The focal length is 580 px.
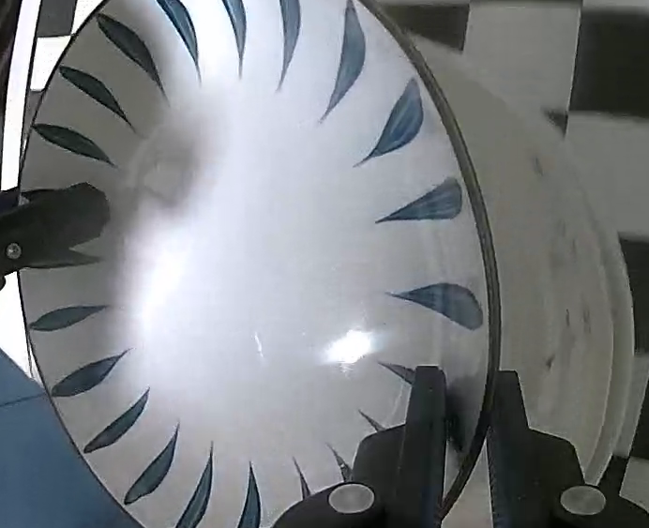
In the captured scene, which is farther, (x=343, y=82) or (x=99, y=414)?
(x=99, y=414)

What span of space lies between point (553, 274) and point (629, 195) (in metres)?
0.04

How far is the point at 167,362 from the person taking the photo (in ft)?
0.59

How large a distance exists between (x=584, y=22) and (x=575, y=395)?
121 millimetres

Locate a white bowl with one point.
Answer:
(559, 294)

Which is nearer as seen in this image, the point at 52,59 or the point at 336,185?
the point at 336,185

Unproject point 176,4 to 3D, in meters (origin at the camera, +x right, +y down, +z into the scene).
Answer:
(-0.042, -0.067, 0.140)

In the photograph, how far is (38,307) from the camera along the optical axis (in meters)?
0.19

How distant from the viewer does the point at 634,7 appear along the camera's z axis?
0.477 feet

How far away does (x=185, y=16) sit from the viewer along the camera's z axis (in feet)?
0.46

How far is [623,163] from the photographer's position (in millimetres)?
154

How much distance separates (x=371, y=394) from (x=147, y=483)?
8.6 centimetres

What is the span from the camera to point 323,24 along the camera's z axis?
0.12 m

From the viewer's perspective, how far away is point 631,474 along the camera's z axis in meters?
0.17

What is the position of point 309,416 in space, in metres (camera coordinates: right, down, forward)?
(-0.005, 0.042, 0.156)

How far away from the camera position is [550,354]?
17.3 centimetres

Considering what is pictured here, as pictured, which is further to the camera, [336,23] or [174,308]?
[174,308]

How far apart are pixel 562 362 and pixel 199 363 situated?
114mm
